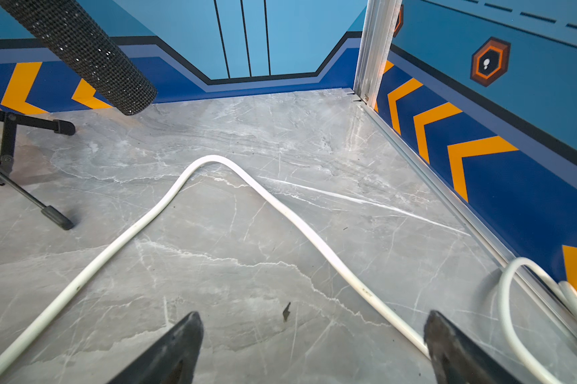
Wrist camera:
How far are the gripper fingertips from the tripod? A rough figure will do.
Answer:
38 centimetres.
